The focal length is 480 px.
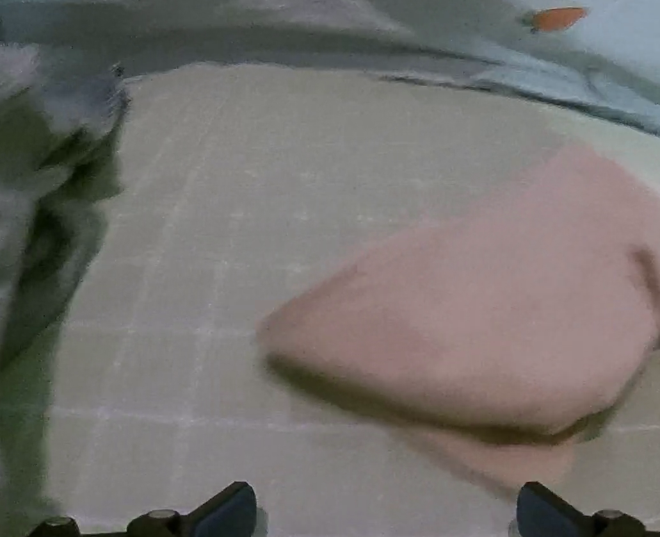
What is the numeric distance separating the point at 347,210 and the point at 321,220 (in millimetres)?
18

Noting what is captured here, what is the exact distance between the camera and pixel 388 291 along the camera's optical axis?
220 millimetres

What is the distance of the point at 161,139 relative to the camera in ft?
1.123

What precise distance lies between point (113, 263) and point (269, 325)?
9.7cm

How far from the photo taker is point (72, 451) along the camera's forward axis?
15.5cm

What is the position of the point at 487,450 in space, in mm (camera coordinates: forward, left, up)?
(162, -58, -66)

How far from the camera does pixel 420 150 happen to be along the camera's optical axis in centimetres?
33.5

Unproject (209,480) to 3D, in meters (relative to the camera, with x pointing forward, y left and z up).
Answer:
(0.151, 0.043, -0.070)

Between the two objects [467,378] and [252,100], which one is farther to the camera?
[252,100]

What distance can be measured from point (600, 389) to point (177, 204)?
244 mm

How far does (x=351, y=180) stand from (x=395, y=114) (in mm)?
120

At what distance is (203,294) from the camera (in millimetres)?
219

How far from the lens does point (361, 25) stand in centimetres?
43.7

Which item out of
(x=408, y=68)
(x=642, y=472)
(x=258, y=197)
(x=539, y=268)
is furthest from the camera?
(x=408, y=68)

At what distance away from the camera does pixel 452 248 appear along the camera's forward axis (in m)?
0.249

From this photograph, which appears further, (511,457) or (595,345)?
(595,345)

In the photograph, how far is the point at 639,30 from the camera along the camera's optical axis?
1.250 ft

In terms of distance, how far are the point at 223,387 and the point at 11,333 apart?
11.0 cm

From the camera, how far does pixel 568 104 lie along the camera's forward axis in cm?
46.4

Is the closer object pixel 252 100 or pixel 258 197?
pixel 258 197

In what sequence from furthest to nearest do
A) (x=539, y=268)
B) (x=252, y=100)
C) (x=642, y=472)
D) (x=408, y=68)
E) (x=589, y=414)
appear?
1. (x=408, y=68)
2. (x=252, y=100)
3. (x=539, y=268)
4. (x=589, y=414)
5. (x=642, y=472)

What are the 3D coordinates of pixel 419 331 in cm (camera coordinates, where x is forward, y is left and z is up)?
(20.0, -3.8, -2.6)

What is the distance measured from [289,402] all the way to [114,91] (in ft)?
1.078
